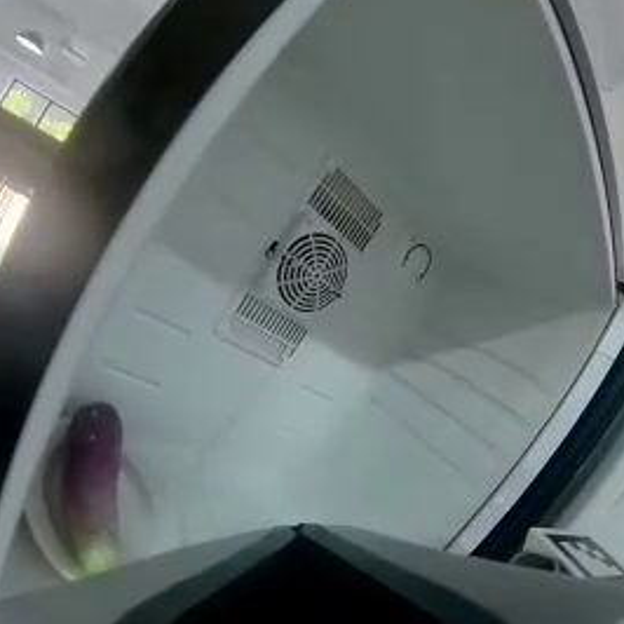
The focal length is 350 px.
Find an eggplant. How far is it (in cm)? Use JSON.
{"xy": [97, 503], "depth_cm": 25.8}
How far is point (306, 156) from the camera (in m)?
0.298
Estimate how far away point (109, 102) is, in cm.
6.8
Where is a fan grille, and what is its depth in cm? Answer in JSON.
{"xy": [315, 266], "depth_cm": 35.6}
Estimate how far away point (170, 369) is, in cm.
33.7
